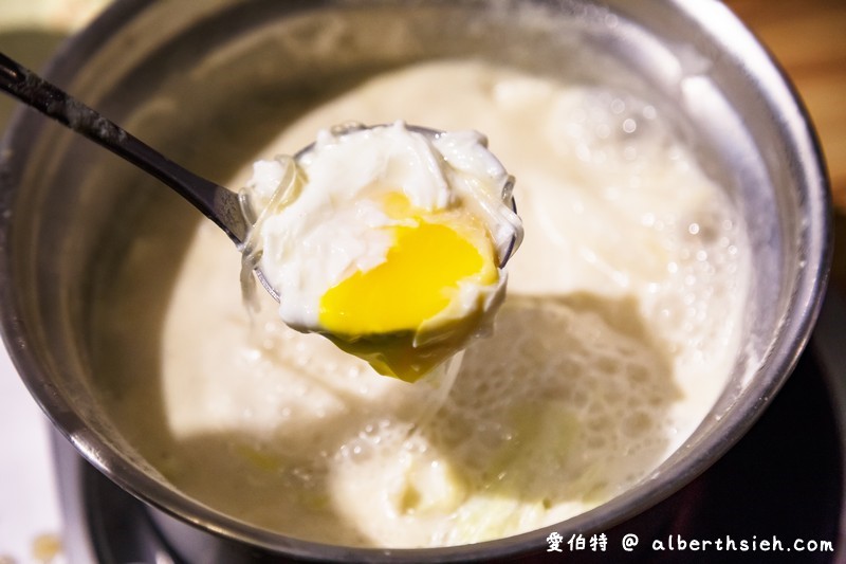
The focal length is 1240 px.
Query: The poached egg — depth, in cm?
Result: It's about 31.6 centimetres away.
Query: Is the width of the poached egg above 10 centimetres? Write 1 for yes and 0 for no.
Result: 0
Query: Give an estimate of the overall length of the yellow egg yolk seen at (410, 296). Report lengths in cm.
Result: Around 4.5 centimetres, longest side.
